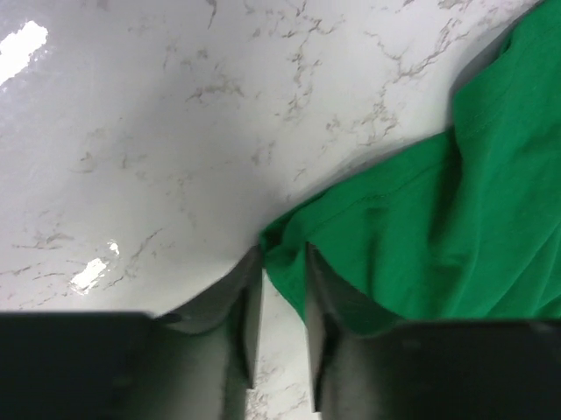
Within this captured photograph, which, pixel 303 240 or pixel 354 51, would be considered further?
pixel 303 240

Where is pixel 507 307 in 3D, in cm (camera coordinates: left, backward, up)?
(-16.3, -24.9, -7.0)

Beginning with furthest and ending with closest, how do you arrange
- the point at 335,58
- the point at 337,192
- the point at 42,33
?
the point at 337,192 > the point at 335,58 > the point at 42,33

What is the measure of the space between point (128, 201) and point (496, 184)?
195mm

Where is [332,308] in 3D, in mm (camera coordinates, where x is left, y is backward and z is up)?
(-11, -82, -23)

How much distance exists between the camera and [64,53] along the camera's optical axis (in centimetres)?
9.5

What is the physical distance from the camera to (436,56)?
5.81 inches

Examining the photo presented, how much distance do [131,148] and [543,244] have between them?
0.26 m

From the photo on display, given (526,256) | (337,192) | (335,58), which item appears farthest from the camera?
(526,256)

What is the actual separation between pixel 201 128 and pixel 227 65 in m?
0.02

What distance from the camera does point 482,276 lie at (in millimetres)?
223

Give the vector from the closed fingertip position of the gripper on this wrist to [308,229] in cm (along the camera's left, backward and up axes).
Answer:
(-1.2, -0.3, 1.1)

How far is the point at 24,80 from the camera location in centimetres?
9.4

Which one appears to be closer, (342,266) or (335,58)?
(335,58)

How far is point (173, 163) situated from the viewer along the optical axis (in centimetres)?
12.0

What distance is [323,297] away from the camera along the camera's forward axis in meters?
0.10

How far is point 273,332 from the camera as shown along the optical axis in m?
0.18

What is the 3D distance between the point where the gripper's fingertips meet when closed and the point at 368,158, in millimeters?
58

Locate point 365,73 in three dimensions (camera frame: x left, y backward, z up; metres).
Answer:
(-0.032, -0.137, 0.055)

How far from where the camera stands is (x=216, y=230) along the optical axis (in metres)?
0.14

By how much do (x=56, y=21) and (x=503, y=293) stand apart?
276 mm

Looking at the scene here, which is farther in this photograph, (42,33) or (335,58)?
(335,58)

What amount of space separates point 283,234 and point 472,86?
108 millimetres

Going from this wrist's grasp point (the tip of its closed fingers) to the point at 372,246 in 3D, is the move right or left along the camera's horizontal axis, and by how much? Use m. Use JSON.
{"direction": "right", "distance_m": 0.045}

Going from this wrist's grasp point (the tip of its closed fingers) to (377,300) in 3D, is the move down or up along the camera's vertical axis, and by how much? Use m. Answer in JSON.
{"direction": "down", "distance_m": 0.030}

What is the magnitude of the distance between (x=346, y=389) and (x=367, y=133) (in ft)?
0.37

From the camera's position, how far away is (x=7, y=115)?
0.10 meters
